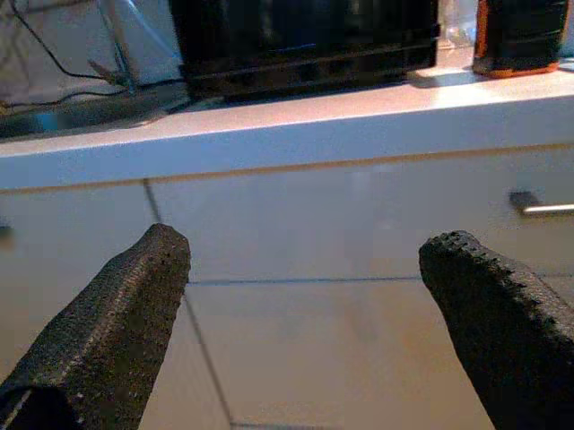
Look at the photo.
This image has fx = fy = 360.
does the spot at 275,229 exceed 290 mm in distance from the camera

Yes.

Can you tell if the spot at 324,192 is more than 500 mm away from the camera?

No.

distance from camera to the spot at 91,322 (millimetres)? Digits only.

62

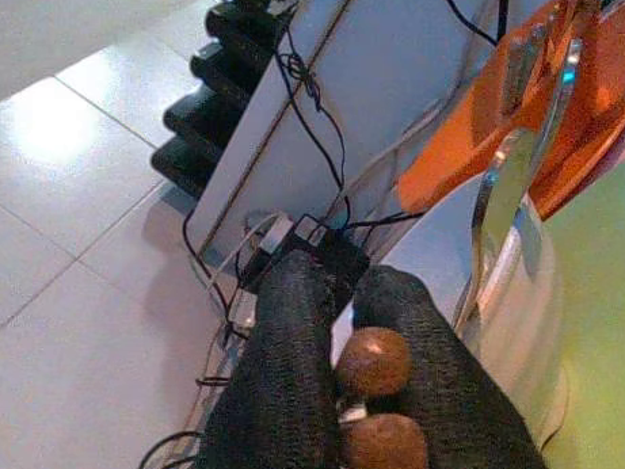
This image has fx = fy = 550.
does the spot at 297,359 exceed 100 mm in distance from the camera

No.

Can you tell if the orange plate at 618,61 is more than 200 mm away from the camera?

Yes.

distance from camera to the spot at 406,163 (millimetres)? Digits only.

619

